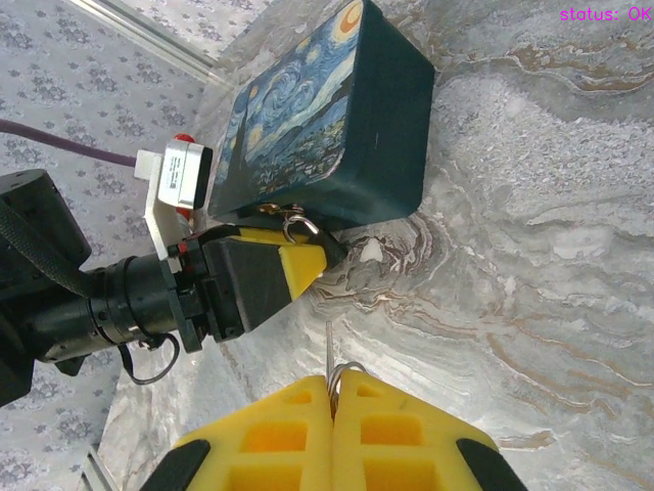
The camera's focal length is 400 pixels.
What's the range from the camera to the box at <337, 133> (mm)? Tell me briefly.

Approximately 221mm.

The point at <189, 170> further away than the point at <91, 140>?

no

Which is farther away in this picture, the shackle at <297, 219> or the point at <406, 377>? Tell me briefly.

I think the shackle at <297, 219>.

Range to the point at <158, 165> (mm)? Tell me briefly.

The depth is 245mm.

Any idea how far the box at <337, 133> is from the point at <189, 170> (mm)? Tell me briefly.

That's roughly 96mm.

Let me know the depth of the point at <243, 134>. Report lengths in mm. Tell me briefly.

332mm.

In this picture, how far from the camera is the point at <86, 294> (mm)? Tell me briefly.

Looks like 250mm.

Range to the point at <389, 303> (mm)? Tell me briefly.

258mm or so.

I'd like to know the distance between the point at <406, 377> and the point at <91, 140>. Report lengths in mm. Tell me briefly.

Roughly 696mm.

